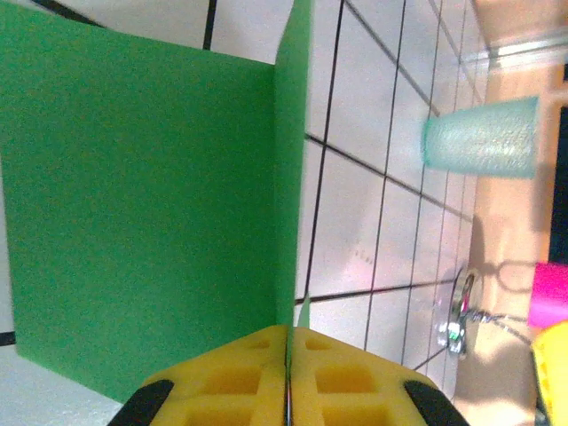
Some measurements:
Check which of the surface at x=388, y=366 and the surface at x=95, y=221 is farther from the camera.

the surface at x=95, y=221

Find the depth of the green paper sheet at x=142, y=222. Round it.

around 12 cm

The surface at x=188, y=216: how much farther than the surface at x=83, y=219? Round it.

around 2 cm

how far away is the surface at x=509, y=153 from the camera in this shot
Round it.

around 31 cm

Judge whether the surface at x=73, y=355 lies more than 5.4 cm away from the camera.

yes

What depth would a depth sensor at the camera report for the surface at x=128, y=350? Round it.

around 12 cm

What's the 3D distance the green paper sheet at x=142, y=222 to the surface at x=509, y=153? Round it.

around 32 cm

